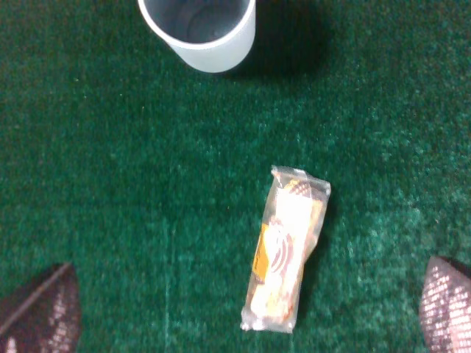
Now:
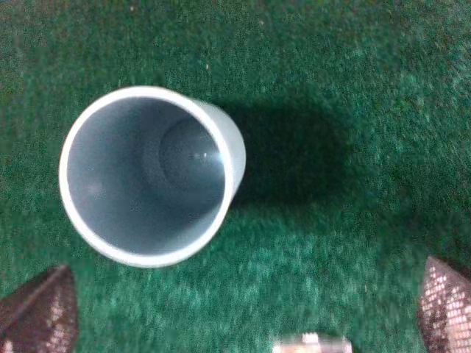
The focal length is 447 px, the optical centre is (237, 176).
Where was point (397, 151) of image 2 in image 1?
[366, 34]
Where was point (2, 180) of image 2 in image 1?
[59, 52]
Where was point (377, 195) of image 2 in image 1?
[352, 67]
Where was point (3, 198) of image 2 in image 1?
[58, 67]
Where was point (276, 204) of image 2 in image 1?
[275, 75]
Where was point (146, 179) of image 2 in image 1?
hidden
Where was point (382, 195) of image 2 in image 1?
[355, 68]
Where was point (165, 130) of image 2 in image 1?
[192, 14]
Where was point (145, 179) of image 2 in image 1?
hidden
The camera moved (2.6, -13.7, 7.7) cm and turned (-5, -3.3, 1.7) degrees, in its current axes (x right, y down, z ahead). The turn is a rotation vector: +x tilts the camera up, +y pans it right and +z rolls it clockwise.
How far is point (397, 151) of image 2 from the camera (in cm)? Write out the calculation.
In image 1: (366, 34)
Lens distortion: small
With the camera's turn undone = (366, 34) rotated by (5, 3.3, -1.7) degrees = (394, -18)
Disparity in y = -18 − 151 = -169 px
Pixels from centre = -18 − 176 = -194 px
Depth = (focal length × move down − pixels from centre × move ahead) / disparity = (447 × (-13.7) − (-194) × 7.7) / (-169) = (-6123.9 − (-1493.8)) / (-169) = -4630.1 / (-169) = 27.4 cm
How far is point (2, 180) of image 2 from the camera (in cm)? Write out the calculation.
In image 1: (59, 52)
Lens distortion: small
With the camera's turn undone = (59, 52) rotated by (5, 3.3, -1.7) degrees = (80, 17)
Disparity in y = 17 − 180 = -163 px
Pixels from centre = 17 − 176 = -159 px
Depth = (focal length × move down − pixels from centre × move ahead) / disparity = (447 × (-13.7) − (-159) × 7.7) / (-163) = (-6123.9 − (-1224.3)) / (-163) = -4899.6 / (-163) = 30.1 cm
